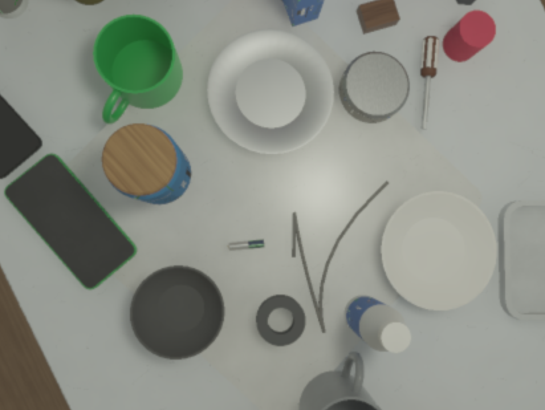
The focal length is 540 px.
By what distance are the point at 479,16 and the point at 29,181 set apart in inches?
22.79

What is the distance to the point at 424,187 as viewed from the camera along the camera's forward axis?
68.8 cm

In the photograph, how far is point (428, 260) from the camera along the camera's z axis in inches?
26.74

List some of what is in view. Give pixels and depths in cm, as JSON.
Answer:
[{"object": "plate", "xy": [271, 90], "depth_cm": 67.9}, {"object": "phone", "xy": [70, 220], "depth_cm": 65.5}, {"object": "screwdriver", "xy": [428, 70], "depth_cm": 67.6}]

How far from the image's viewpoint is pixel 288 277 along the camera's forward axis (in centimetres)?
67.3

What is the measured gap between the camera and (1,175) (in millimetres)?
655

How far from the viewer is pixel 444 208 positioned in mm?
676

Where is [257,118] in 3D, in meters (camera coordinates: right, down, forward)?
(-0.018, -0.109, 0.677)

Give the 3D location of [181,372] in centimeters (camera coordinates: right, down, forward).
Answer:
(-11.2, 20.5, 66.3)

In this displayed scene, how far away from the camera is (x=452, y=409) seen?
67.7cm

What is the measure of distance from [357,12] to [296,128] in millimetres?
174

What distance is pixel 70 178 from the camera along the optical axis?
657 millimetres

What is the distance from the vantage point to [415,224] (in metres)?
0.681
